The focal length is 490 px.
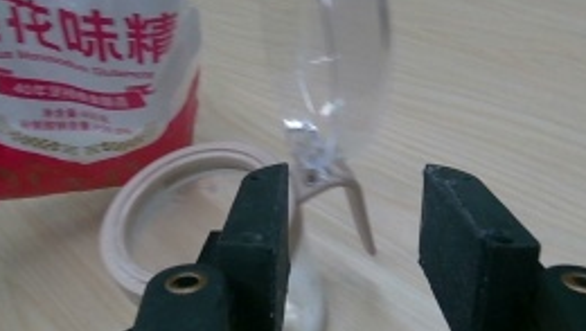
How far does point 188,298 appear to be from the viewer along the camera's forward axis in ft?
0.21

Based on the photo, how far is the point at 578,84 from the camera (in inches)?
13.36

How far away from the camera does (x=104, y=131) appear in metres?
0.26

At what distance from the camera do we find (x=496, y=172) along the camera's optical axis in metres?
0.30

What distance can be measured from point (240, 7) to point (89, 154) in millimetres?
303

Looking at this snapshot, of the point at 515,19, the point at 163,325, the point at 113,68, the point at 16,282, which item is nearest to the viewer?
the point at 163,325

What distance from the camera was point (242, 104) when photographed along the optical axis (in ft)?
1.29

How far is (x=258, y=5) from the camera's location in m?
0.51

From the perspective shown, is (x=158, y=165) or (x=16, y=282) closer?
(x=158, y=165)

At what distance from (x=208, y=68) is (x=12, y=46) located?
0.736ft

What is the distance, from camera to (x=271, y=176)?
9.6cm

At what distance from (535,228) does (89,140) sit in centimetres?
24.4

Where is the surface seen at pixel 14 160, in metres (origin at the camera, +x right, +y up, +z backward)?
(-0.145, 0.002, -0.262)

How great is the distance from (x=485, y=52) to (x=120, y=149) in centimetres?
28.6

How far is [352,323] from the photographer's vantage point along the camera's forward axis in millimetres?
247

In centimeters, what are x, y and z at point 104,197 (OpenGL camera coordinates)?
(-13.1, -2.2, -34.7)

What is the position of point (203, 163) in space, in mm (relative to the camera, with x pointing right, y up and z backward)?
(-40, 1, -222)

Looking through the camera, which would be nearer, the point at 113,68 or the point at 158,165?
the point at 158,165

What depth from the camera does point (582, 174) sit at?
0.934 ft

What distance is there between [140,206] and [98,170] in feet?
0.28

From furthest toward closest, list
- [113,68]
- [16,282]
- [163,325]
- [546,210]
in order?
1. [16,282]
2. [546,210]
3. [113,68]
4. [163,325]

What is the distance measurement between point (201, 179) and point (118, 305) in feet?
0.34

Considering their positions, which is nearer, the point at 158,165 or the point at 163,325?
the point at 163,325
